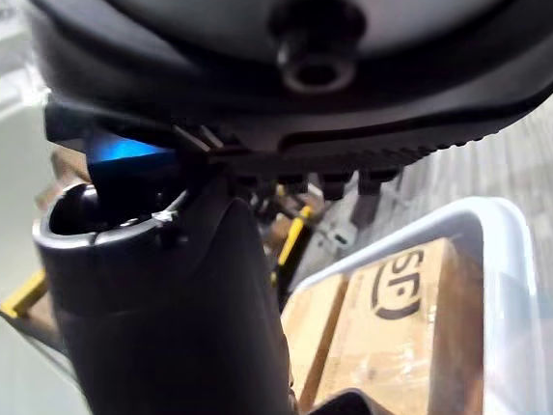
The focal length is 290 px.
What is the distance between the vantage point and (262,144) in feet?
0.21

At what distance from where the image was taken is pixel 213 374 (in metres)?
0.06

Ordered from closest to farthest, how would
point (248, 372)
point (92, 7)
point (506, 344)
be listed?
1. point (92, 7)
2. point (248, 372)
3. point (506, 344)

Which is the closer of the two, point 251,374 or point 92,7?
point 92,7

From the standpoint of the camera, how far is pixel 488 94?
54 mm

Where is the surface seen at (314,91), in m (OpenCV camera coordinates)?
(0.007, -0.020, 0.051)

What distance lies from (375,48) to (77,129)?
6.0 cm

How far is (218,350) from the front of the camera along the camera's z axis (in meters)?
0.06

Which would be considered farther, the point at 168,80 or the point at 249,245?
the point at 249,245

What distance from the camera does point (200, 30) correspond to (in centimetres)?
4.7

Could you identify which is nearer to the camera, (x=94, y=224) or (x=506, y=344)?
(x=94, y=224)

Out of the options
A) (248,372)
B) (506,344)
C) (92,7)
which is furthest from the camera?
(506,344)

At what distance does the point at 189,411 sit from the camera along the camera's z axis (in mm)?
61

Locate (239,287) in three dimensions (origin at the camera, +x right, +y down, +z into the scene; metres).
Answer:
(-0.008, 0.018, 0.065)

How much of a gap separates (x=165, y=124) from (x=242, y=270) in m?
0.04

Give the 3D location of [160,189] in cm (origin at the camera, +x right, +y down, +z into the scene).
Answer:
(-2.5, -0.4, 6.3)

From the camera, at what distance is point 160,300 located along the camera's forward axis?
0.175ft

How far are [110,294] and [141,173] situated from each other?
0.081 ft

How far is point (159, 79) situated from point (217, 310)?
0.04 metres

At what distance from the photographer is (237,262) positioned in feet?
0.21

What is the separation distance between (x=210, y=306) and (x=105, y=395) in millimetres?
27

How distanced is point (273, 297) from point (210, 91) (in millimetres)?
55

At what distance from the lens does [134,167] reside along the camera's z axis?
6.1 cm
